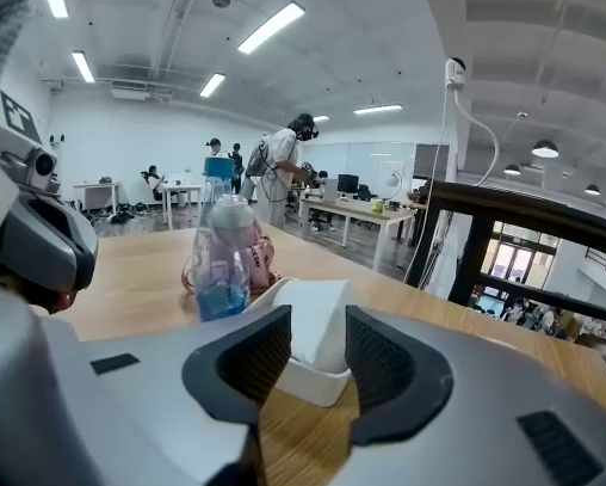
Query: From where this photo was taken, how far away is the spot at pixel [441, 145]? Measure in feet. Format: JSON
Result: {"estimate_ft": 11.3}
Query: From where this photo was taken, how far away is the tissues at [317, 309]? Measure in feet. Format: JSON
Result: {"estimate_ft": 0.6}
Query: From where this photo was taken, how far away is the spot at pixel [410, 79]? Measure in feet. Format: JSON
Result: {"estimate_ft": 8.8}
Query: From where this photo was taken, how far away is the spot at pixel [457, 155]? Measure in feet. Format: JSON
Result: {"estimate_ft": 10.7}
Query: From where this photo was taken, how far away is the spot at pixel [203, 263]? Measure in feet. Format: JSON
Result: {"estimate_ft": 0.6}
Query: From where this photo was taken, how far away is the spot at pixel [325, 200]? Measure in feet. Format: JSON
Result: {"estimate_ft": 6.2}
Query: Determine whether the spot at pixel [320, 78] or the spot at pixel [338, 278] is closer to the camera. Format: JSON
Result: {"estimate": "spot at pixel [338, 278]"}
